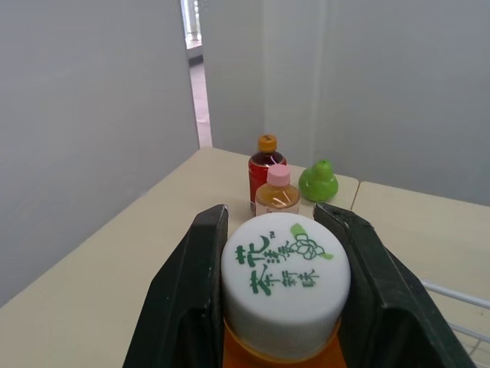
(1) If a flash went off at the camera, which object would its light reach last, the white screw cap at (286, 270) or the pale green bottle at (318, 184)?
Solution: The pale green bottle.
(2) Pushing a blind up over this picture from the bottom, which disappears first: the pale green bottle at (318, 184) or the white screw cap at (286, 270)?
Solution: The white screw cap.
